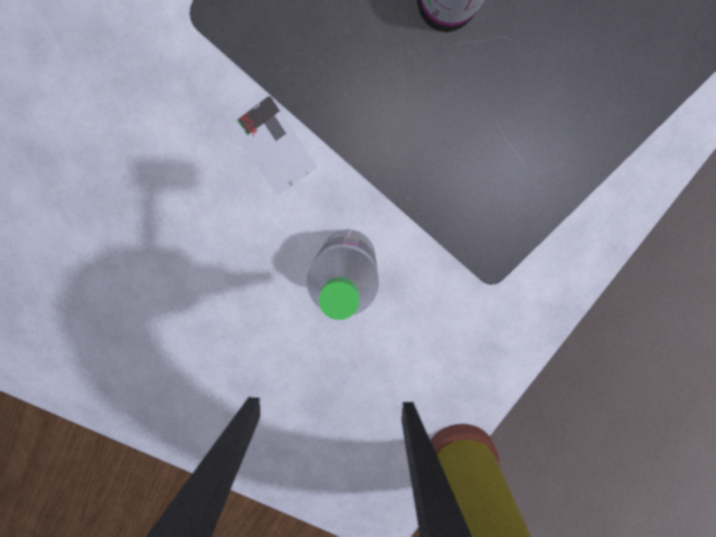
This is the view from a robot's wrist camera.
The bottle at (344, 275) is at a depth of 0.27m.
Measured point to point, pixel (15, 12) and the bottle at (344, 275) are 0.42m apart.
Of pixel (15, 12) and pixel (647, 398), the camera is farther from pixel (647, 398).
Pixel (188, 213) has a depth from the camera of 0.38m.
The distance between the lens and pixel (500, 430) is 0.72m.
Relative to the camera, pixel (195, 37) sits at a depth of 0.34m.
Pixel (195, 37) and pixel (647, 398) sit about 0.72m from each other.
